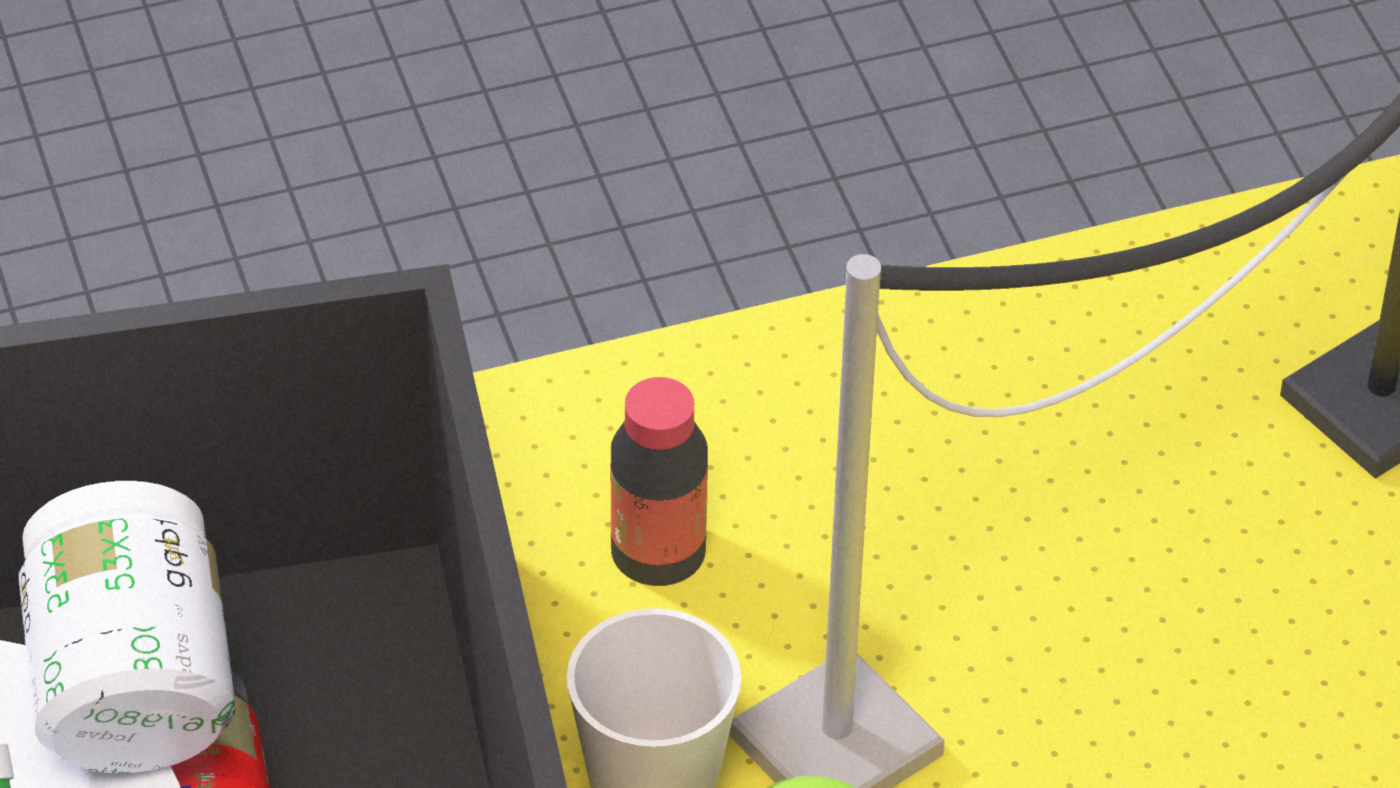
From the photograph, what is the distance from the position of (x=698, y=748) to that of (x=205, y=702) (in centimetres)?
21.2

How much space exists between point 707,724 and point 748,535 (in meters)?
0.189

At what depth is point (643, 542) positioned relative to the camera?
6.488 feet

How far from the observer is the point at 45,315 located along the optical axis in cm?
319.2

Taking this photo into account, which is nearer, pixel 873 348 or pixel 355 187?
pixel 873 348

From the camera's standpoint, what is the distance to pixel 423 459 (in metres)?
1.964

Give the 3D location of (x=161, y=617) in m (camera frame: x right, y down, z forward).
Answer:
(-0.208, 0.086, 1.756)

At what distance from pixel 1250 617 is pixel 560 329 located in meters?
1.254

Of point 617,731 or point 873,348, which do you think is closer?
point 873,348

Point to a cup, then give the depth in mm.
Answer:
(653, 699), 1914 mm

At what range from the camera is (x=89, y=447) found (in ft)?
6.284

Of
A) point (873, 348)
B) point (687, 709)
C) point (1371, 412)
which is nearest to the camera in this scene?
point (873, 348)

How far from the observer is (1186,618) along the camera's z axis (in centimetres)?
199.0

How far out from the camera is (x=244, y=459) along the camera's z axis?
1.941 meters

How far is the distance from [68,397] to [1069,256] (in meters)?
0.504

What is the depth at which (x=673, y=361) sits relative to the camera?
208.6cm

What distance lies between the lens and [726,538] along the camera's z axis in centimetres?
201.7

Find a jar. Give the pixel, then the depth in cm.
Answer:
(124, 628), 175.0 cm

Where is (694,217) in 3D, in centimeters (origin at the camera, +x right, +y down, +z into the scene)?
(-0.4, -12.7, 326.3)
